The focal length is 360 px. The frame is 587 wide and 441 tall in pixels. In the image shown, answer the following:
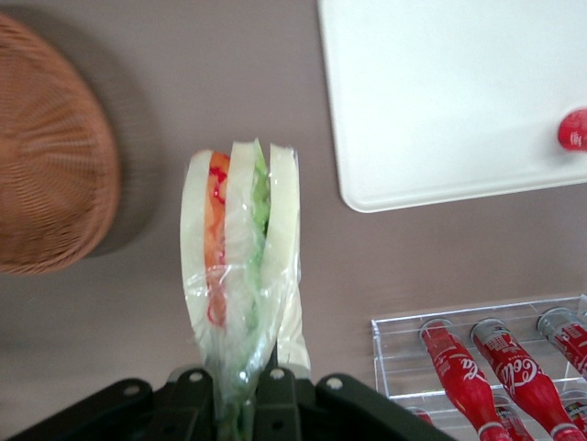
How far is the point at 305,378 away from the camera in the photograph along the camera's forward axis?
122 millimetres

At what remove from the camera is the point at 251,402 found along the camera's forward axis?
12.0 cm

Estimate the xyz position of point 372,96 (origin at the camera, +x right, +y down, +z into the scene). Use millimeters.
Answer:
(87, -147, 405)

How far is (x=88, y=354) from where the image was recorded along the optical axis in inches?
22.02

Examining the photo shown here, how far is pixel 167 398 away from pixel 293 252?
0.209 ft

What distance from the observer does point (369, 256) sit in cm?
49.0

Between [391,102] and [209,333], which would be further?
[391,102]

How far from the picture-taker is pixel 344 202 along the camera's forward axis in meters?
0.460

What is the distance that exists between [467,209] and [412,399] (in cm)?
33.6

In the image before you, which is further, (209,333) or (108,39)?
(108,39)

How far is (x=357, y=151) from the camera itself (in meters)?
0.429

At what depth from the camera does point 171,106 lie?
0.415 meters

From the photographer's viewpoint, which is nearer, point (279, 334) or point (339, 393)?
point (339, 393)

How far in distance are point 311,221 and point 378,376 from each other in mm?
292

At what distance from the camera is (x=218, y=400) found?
0.120 m

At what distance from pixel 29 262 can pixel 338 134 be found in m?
0.411

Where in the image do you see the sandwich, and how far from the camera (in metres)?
(240, 266), 0.130 metres

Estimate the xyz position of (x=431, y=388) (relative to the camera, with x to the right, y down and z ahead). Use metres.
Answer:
(0.223, 0.268, 0.583)
